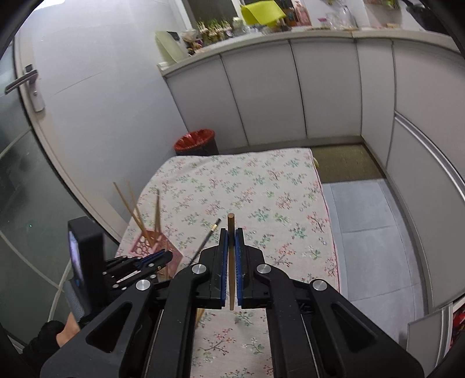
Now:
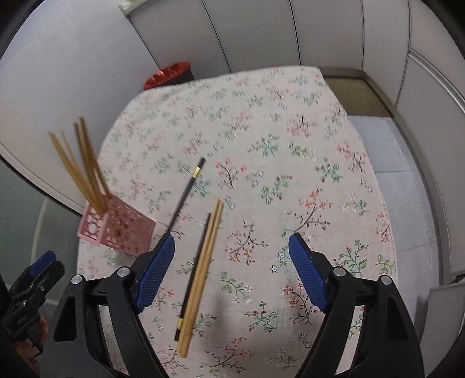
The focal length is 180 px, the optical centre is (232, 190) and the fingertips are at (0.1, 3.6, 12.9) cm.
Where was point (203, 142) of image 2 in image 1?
[220, 208]
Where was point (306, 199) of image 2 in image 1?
[279, 248]
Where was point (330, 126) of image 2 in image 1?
[305, 201]
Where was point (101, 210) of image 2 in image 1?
[152, 240]
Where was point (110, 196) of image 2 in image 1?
[160, 233]
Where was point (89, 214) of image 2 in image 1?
[138, 242]
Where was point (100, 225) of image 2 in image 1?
[148, 250]
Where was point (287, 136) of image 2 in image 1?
[275, 208]
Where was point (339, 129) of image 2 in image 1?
[312, 203]
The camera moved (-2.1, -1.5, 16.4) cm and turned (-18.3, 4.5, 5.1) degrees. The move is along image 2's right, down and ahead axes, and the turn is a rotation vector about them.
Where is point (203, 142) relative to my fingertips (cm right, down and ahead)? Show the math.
Match in image 1: (220, 208)
Lens distortion: small
Corrected for the turn = (220, 208) rotated by (18.3, -4.5, -5.1) degrees = (204, 151)
Shift in y = 151 - 142 = 9 px, too small to triangulate
Depth ≈ 33.2 cm
Right of the camera ≈ -5.5 cm
Down from the camera ≈ -9.0 cm
Offset = (right, down, depth) - fingertips = (-5.5, -9.0, 33.2) - (0.1, 3.6, 12.9) = (-5.6, -12.6, 20.3) cm
Would closing now pinch that exact spot? no
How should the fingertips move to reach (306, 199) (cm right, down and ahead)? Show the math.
Match in image 1: (279, 248)
Lens distortion: small
Corrected for the turn = (279, 248) rotated by (18.3, -4.5, -5.1) degrees = (265, 185)
Shift in x = 265 - 306 = -41 px
Pixels from centre = 265 - 232 = 33 px
Depth = (focal length * move right - pixels from centre * move ahead) / shift = (180 * (-2.1) - 33 * 16.4) / (-41) = (-378 - 541.2) / (-41) = -919.2 / (-41) = 22.4 cm
Right of the camera ≈ 9.8 cm
Down from the camera ≈ 1.2 cm
Offset = (right, down, depth) - fingertips = (9.8, 1.2, 22.4) - (0.1, 3.6, 12.9) = (9.7, -2.4, 9.5) cm
Would closing now pinch that exact spot? no
